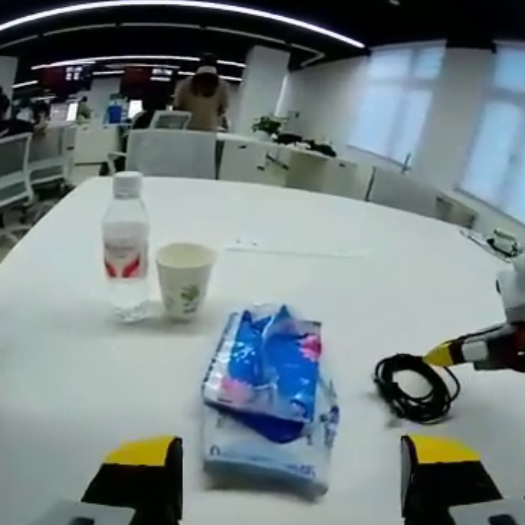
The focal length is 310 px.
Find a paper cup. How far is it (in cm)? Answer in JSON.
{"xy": [176, 276], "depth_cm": 31.8}
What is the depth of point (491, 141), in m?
2.041
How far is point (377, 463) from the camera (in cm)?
25.5
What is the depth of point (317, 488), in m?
0.211
